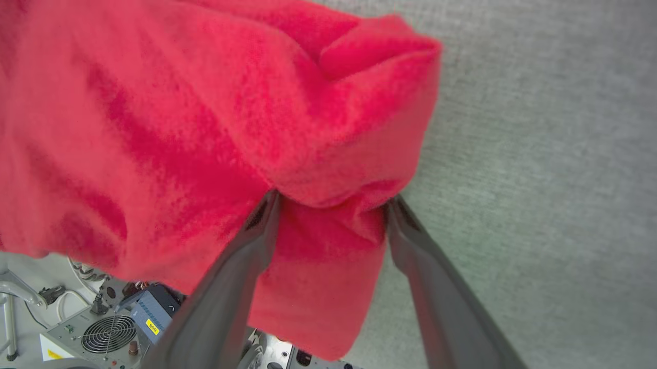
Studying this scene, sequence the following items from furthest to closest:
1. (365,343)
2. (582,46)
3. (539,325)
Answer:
(365,343), (539,325), (582,46)

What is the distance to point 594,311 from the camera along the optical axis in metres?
0.09

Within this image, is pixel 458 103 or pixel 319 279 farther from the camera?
pixel 319 279

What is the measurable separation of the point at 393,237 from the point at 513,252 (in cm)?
5.0

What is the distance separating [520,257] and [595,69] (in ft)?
0.23

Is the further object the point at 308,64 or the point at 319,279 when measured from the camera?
the point at 319,279

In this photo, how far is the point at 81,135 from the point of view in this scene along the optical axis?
0.13 metres

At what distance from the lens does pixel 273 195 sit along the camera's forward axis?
0.10 meters

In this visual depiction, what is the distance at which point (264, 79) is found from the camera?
91 mm

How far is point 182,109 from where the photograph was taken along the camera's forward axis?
0.11m

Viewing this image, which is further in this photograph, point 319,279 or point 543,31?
point 319,279

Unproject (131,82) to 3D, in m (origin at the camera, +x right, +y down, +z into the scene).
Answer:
(-0.095, -0.049, 0.119)

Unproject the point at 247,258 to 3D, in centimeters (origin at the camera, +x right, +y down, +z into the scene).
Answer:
(-2.4, 2.3, 7.5)

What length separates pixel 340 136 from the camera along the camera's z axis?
81 mm

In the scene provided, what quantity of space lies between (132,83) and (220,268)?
0.359ft

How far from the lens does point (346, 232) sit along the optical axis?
10.8 centimetres

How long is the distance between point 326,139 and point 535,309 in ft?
0.36

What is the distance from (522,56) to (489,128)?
25 millimetres

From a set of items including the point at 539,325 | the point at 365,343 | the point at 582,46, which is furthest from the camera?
the point at 365,343

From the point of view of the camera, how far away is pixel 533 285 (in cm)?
9.6

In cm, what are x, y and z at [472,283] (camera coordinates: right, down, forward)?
(6.1, 4.2, 10.3)

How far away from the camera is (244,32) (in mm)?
92

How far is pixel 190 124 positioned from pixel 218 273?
0.255 ft
